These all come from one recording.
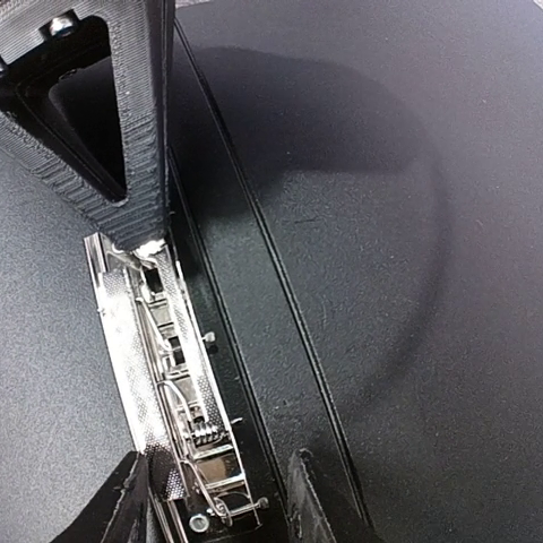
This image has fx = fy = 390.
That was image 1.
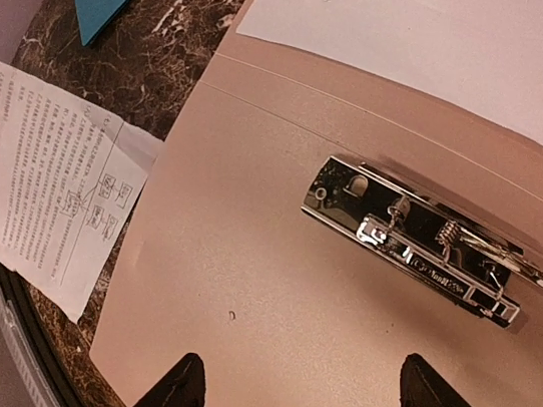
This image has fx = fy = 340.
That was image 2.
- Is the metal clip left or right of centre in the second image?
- right
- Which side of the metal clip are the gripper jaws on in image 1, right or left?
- right
